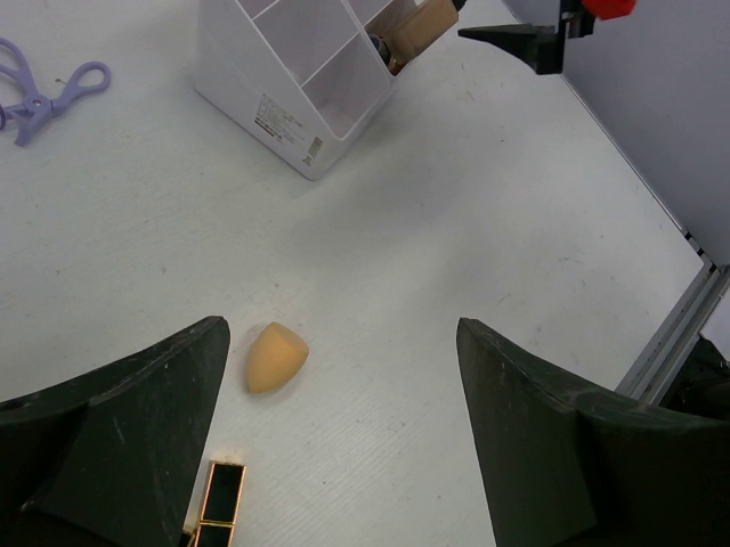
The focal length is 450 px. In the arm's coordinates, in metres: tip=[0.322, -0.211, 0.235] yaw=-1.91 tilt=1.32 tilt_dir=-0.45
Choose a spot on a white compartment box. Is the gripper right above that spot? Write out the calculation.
White compartment box: at (280, 65)
Spot straight below the gripper: (238, 407)
Gap right in the picture ≈ -0.010 m (measured in the arm's xy plane; from this camera angle, the point appears right of the landing spot)
Gap up in the picture ≈ 0.231 m
Picture right, in the arm's axes = (cos(yaw), sin(yaw)) = (cos(-1.91), sin(-1.91)) = (-0.333, -0.943)
Picture up, in the arm's axes = (-sin(yaw), cos(yaw)) = (0.943, -0.333)
Move = gap right * picture right + gap up * picture up = -0.010 * (-0.333, -0.943) + 0.231 * (0.943, -0.333) = (0.221, -0.067) m
Target = tip + move = (0.322, -0.211) + (0.221, -0.067) = (0.543, -0.278) m
Length of the move = sqrt(0.221^2 + (-0.067)^2) = 0.231 m
Lined up (within 0.02 m)? 0.231 >= 0.02, so no
